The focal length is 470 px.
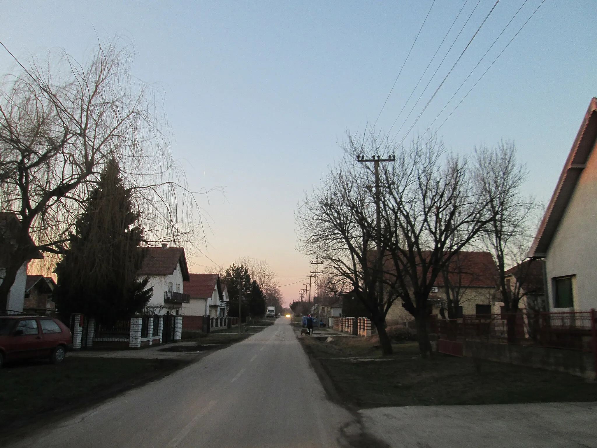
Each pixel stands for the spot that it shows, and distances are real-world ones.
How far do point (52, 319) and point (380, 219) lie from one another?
12.9 m

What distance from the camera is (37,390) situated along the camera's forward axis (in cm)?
1024

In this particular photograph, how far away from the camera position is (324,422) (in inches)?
320

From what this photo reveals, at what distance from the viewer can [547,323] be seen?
1252cm

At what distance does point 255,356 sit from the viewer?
21.9 metres

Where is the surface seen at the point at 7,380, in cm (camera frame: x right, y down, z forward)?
(-687, 369, 1109)

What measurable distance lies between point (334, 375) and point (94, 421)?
861 cm

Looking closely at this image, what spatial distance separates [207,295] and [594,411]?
55.9 m

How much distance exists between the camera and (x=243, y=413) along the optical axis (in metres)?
8.72

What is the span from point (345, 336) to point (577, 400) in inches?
1469

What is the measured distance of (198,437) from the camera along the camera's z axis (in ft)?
22.5

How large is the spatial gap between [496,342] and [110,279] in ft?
44.1

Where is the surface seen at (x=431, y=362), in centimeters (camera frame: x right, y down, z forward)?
(483, 499, 1698)

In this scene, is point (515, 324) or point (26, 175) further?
point (515, 324)

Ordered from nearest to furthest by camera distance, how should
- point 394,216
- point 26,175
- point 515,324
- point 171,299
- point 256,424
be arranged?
point 256,424, point 26,175, point 515,324, point 394,216, point 171,299

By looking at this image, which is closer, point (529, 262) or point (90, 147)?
point (90, 147)

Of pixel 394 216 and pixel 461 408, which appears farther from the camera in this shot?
pixel 394 216

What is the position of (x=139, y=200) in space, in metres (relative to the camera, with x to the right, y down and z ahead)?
(-3.79, -0.55, 11.16)

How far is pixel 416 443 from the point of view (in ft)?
21.8

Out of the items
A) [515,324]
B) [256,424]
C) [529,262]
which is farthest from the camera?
[529,262]

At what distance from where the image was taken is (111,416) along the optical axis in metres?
8.38

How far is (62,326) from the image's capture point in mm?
15977

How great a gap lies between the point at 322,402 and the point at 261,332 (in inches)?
1734
